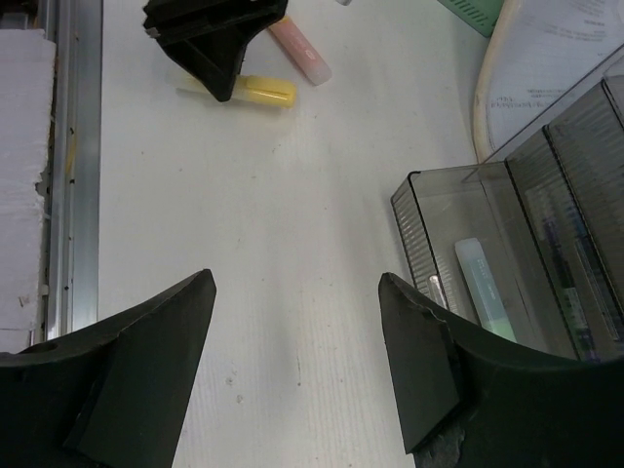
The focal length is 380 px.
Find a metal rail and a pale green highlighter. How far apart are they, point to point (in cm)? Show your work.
Metal rail: at (73, 166), depth ≈ 34.1 cm
Pale green highlighter: at (485, 288), depth ≈ 34.9 cm
Difference across the image ≈ 39.0 cm
Depth difference = 34.9 - 34.1 = 0.8 cm
Total distance = √(difference across the image² + depth difference²) = √(39.0² + 0.8²) = 39.0 cm
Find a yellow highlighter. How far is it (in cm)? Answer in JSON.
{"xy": [265, 92], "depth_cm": 35.4}
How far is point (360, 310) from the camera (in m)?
0.330
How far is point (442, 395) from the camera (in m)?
0.081
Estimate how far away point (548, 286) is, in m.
0.301
